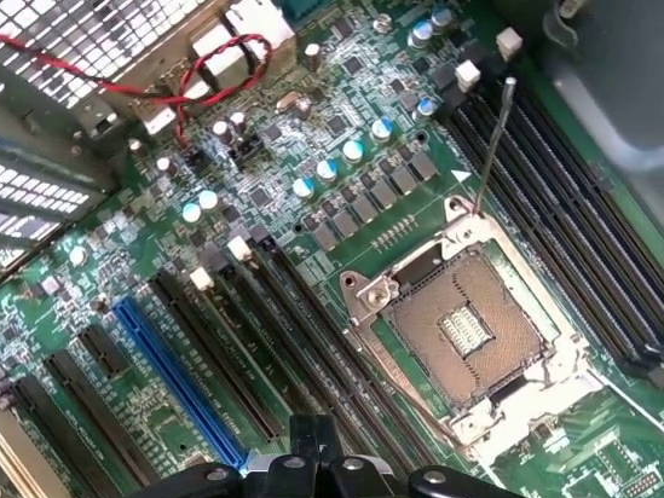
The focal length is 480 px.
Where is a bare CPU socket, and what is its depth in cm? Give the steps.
Position in the image: (471, 328)
Edges: (428, 278), (505, 384)
Span in pixels = sqrt((505 - 428)^2 + (384 - 278)^2) = 131 px
Actual span: about 5.8 cm
Depth = focal length * actual span / span in pixels = 480 * 5.8 / 131 = 21.3 cm
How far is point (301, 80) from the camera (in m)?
0.210
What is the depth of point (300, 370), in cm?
21.2
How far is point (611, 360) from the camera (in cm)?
20.6
